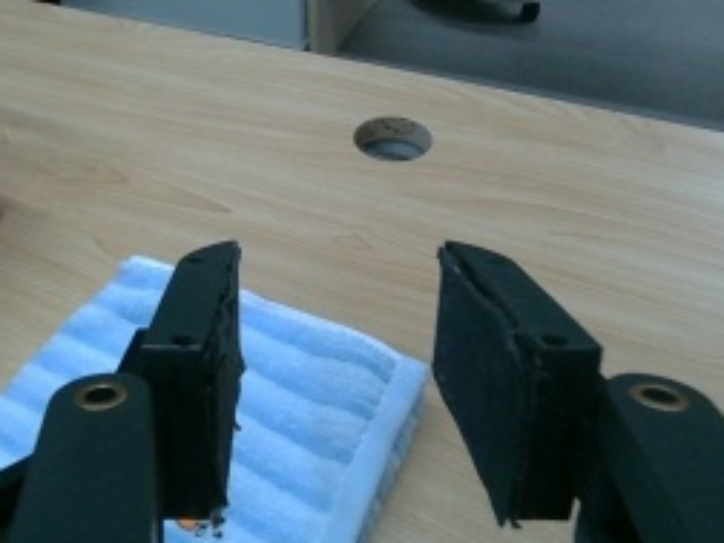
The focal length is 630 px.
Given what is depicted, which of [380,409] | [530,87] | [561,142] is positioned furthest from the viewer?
[530,87]

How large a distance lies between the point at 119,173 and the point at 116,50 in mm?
165

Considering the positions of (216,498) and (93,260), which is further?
(93,260)

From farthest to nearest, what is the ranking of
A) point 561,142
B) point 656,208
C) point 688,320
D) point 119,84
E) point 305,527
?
point 119,84
point 561,142
point 656,208
point 688,320
point 305,527

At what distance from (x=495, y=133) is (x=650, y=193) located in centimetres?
9.5

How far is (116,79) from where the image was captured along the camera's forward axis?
1.444 ft

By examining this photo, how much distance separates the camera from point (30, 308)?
290mm

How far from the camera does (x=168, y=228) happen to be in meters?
0.332

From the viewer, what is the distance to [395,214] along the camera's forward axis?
0.348 m

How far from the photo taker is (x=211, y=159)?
1.236 feet

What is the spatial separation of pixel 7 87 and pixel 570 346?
0.478 meters

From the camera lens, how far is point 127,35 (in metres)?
0.488

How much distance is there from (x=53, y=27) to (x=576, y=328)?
55.2cm

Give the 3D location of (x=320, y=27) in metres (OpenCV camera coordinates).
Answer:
(-0.104, -0.596, 1.499)

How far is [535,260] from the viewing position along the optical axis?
329mm

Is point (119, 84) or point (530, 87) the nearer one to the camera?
point (119, 84)

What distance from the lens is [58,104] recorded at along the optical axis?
0.414m

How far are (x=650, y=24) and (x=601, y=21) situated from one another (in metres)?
0.122

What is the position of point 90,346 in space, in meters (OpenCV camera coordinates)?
(-0.119, 0.033, 0.262)

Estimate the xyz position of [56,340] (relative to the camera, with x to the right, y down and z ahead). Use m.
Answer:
(-0.136, 0.031, 0.264)

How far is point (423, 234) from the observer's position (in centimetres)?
33.9

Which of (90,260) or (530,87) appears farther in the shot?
(530,87)

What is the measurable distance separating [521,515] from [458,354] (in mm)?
24
